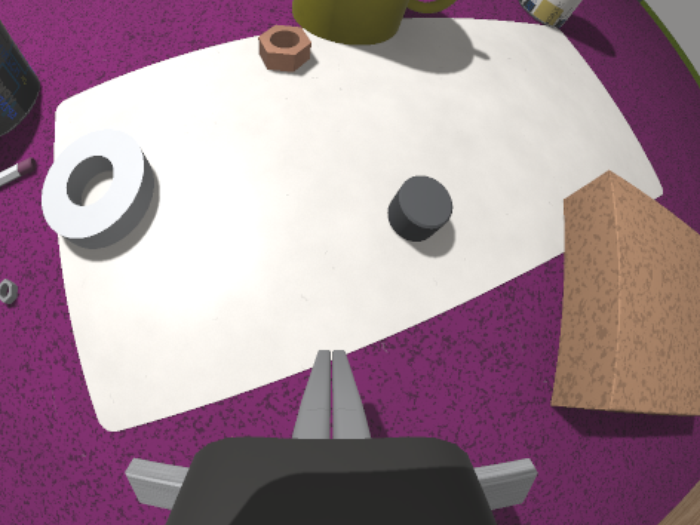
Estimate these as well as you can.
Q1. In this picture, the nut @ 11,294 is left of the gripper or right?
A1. The nut @ 11,294 lies to the gripper's left.

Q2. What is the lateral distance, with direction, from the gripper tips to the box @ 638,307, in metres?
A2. Measured left/right from the fingertips, the box @ 638,307 sits 0.180 metres right.

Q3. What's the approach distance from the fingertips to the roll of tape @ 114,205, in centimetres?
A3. Measured along the approach axis, the fingertips are short of the roll of tape @ 114,205 by 5.1 centimetres.

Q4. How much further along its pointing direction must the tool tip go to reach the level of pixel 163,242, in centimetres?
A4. Moving straight along its axis, the tool tip reaches the level of pixel 163,242 after 6.3 centimetres.

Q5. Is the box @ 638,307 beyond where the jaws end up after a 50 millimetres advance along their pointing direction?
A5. no

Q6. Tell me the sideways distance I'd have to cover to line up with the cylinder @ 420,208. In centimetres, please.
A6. The left/right displacement of the cylinder @ 420,208 relative to the tool tip is 4.6 centimetres right.

